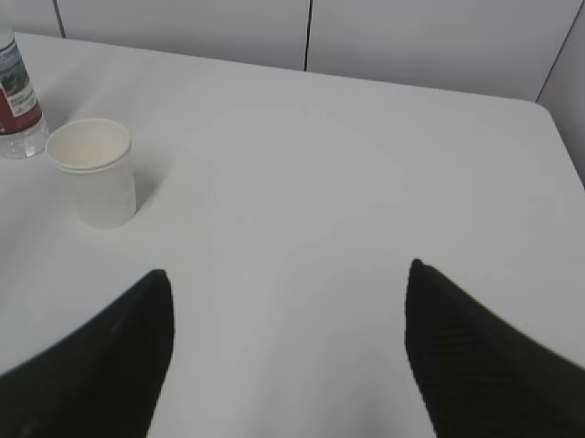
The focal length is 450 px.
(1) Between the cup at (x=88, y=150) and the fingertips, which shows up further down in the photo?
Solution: The fingertips are further down in the photo.
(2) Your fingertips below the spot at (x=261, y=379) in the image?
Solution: No.
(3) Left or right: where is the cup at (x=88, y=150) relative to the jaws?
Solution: Confirmed: left.
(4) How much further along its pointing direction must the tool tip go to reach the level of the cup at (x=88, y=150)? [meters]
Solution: Around 0.333 m to go.
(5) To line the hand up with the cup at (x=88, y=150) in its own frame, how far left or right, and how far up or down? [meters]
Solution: Go 0.193 m left and 0.064 m down.
